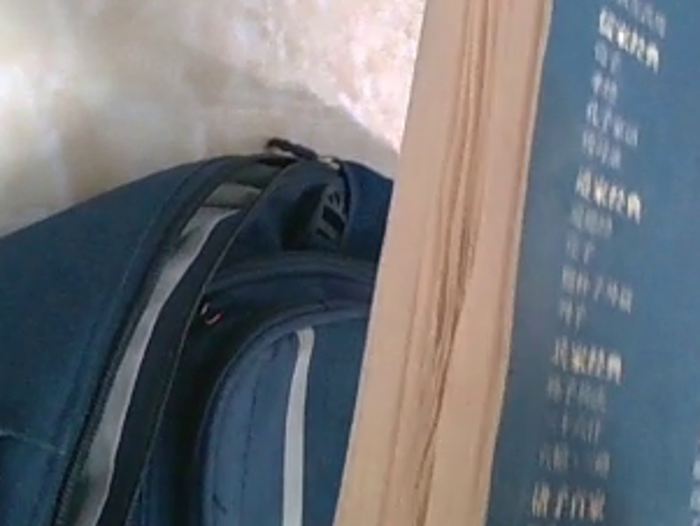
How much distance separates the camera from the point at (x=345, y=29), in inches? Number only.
20.3
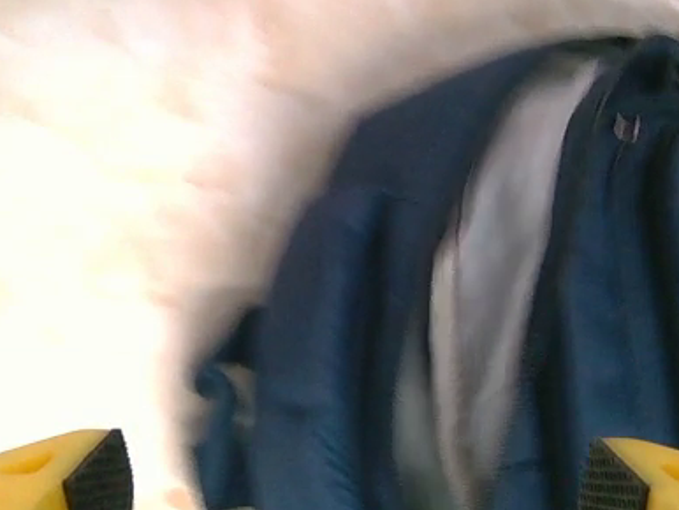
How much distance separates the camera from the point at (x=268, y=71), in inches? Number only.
10.7
